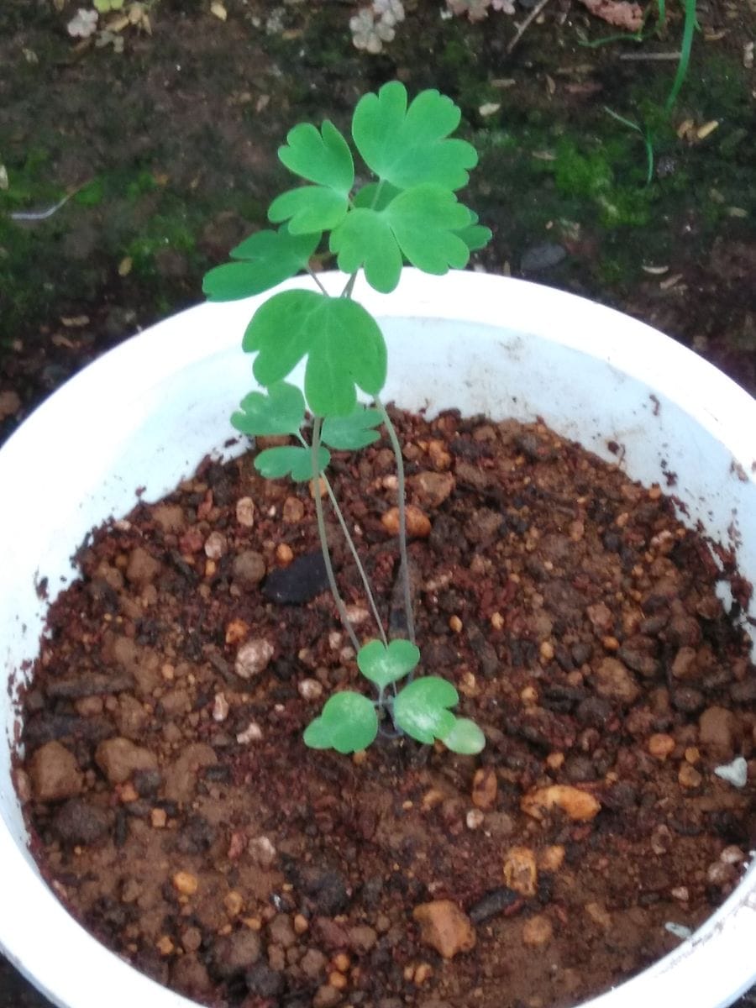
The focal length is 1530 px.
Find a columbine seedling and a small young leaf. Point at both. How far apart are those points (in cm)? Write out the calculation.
Columbine seedling: at (354, 354), depth ≈ 25.3 cm
Small young leaf: at (322, 346), depth ≈ 25.4 cm
Offset in the image plane ≈ 0.6 cm
Depth offset = 25.4 - 25.3 = 0.1 cm
Straight-line distance = sqrt(offset in the image plane^2 + depth offset^2) = sqrt(0.6^2 + 0.1^2) = 0.6 cm
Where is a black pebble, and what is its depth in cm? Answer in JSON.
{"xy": [297, 580], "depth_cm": 33.0}
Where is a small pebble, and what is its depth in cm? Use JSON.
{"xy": [563, 801], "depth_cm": 30.3}
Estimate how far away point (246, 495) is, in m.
0.344
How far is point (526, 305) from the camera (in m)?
0.325
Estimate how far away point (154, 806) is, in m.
0.305
